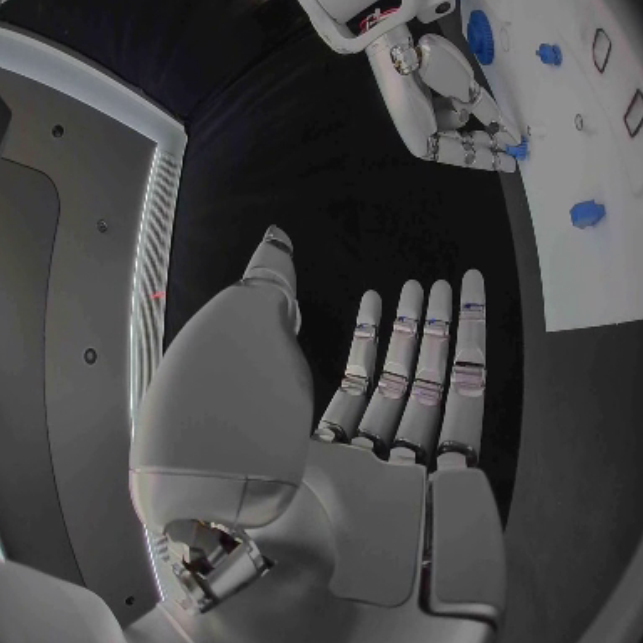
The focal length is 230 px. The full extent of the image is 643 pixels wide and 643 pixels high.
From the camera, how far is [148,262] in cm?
109.7

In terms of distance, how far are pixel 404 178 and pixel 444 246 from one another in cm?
19.5

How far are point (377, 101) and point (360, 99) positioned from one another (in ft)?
0.217

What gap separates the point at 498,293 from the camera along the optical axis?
43.8 centimetres

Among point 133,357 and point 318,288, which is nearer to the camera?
point 318,288

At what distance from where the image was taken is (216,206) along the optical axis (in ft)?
3.225

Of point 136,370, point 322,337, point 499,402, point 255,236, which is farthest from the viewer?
point 136,370

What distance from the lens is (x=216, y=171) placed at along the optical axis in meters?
1.016

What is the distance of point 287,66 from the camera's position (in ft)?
2.741

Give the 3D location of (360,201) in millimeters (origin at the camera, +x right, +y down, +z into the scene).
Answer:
(118, -281, 627)

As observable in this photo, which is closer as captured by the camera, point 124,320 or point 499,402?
point 499,402

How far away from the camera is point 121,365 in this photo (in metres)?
0.962

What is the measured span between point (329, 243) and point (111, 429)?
137.8cm

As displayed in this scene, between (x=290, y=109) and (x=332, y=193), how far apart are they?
44.3 centimetres

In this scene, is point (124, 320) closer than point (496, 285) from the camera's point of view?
No

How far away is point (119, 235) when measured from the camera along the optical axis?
0.951 m

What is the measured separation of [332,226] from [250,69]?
1.120 m

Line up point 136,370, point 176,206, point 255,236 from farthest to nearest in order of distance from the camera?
point 176,206 > point 136,370 > point 255,236

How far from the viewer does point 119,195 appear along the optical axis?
92.4 centimetres

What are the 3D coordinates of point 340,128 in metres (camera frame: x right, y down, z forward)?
(0.074, -0.534, 0.673)

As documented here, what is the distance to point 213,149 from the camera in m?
1.065

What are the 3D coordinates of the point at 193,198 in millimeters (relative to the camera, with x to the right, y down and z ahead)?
(-745, -576, 1116)

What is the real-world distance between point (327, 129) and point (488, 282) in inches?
25.64
